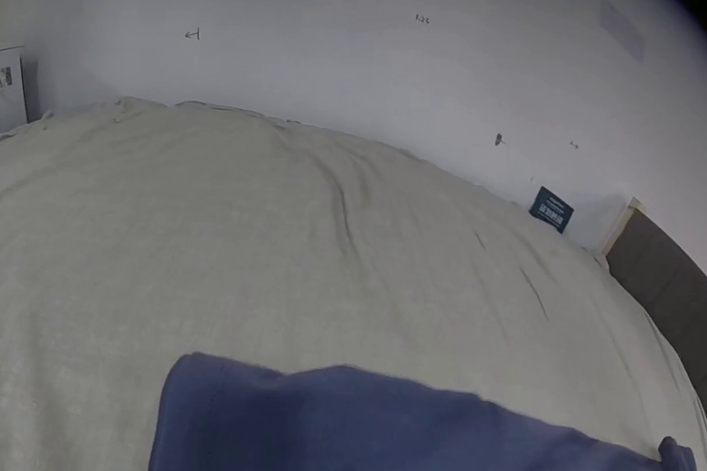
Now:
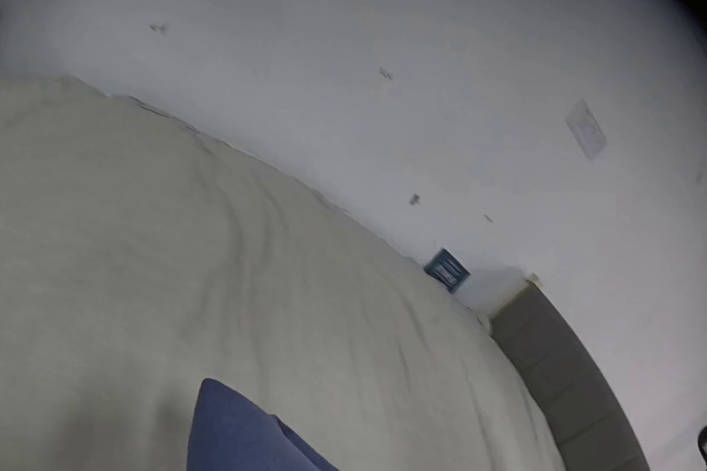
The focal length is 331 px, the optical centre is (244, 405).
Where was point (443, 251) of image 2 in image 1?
[543, 190]
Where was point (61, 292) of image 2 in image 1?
[164, 241]
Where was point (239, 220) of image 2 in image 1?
[330, 171]
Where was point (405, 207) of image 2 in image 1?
[493, 149]
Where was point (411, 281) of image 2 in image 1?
[519, 220]
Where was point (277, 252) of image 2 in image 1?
[378, 194]
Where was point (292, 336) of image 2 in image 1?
[414, 262]
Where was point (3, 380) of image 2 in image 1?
[110, 317]
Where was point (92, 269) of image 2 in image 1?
[193, 221]
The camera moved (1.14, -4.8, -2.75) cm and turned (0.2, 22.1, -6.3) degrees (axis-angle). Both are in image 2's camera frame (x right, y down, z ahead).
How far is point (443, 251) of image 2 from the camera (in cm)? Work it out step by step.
In image 1: (543, 190)
Lens distortion: too large to triangulate
Estimated depth ≈ 101.2 cm
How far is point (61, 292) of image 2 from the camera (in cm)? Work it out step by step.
In image 1: (164, 241)
Lens distortion: too large to triangulate
Estimated depth ≈ 21.9 cm
